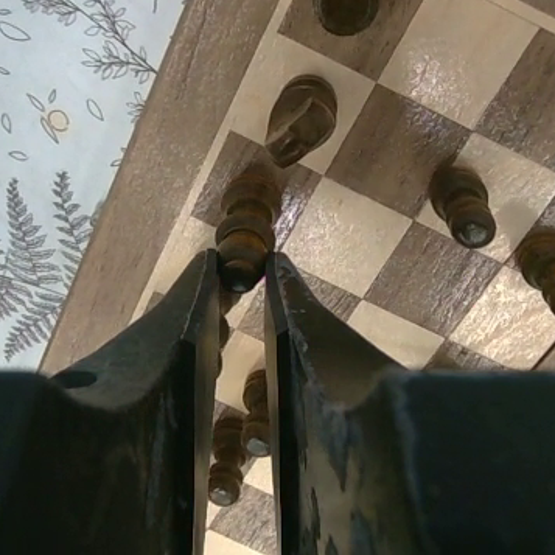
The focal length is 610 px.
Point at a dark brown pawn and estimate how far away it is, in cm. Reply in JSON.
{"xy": [227, 432], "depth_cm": 21.4}
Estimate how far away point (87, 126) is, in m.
0.209
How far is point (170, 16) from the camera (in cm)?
19.1
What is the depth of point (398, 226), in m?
0.179
